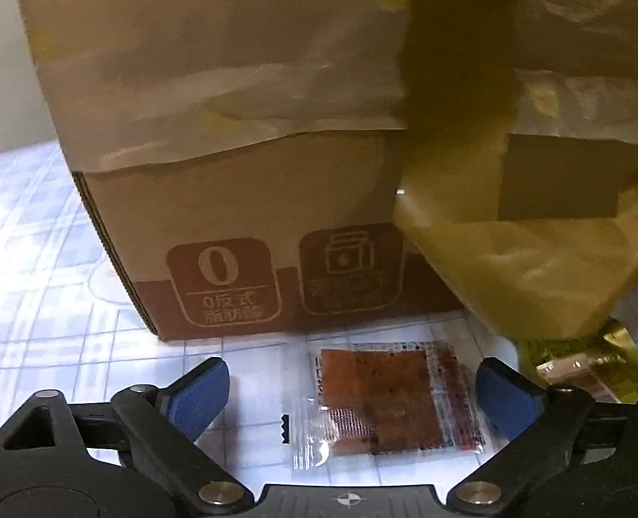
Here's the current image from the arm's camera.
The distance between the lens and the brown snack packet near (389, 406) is 0.144 m.
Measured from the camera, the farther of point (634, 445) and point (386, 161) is point (386, 161).
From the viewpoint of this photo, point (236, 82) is 0.090 m away.
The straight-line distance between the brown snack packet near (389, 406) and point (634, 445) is 0.091 m.
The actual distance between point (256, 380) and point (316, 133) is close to 0.092 m.
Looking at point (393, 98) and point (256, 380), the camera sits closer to point (393, 98).
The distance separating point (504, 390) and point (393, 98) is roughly 0.080 m.
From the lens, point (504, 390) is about 0.107 m away.
